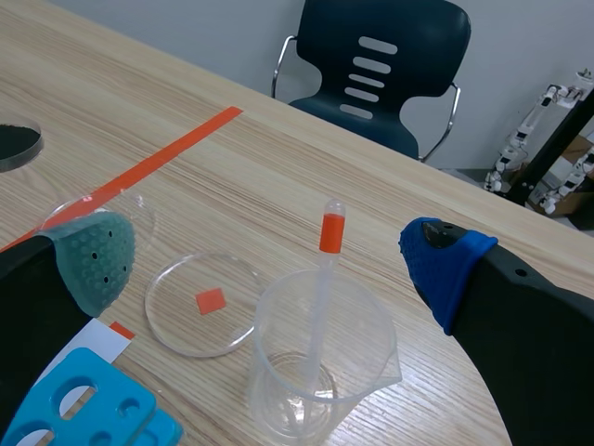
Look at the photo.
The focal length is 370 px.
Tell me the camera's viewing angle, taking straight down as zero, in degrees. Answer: 45°.
